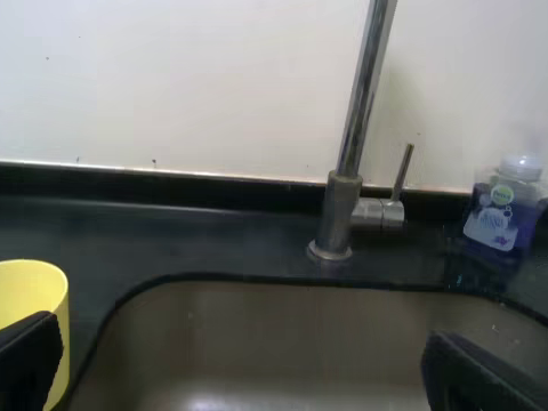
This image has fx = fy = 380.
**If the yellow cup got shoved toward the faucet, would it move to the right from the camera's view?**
Yes

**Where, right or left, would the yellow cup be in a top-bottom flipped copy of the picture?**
Left

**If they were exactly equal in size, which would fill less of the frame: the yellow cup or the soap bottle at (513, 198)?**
The soap bottle

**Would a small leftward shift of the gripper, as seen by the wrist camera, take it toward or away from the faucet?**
Away from

